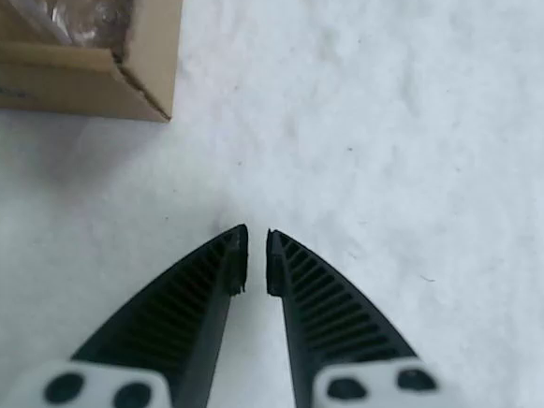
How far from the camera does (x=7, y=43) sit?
0.335 ft

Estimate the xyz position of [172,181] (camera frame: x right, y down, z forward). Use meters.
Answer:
(-0.039, -0.009, 0.168)

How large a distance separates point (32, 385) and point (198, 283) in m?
0.05

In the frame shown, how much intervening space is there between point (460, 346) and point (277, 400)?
3.02 inches

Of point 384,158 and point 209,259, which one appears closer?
point 209,259

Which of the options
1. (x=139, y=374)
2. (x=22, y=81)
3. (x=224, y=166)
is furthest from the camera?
(x=224, y=166)

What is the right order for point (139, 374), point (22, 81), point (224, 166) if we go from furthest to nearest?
point (224, 166) > point (22, 81) > point (139, 374)

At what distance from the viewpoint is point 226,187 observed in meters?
0.17

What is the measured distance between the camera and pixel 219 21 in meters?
0.18

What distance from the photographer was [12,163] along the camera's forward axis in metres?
0.17

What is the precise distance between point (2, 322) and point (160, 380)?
11.7 cm

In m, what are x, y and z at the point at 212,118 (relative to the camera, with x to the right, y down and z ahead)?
(-0.025, -0.035, 0.172)

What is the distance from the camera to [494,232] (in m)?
0.18

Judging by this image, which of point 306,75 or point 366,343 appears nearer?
point 366,343

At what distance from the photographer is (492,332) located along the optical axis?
0.566 feet

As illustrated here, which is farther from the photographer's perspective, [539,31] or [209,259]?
[539,31]

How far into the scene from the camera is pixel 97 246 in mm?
164

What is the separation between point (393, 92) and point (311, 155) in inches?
1.80

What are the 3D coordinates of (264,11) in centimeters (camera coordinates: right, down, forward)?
(-0.3, -8.2, 17.9)

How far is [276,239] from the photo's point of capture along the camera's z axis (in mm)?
135

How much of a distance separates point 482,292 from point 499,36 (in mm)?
111

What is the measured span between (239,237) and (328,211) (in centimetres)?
5.2

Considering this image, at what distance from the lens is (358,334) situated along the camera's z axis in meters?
0.10
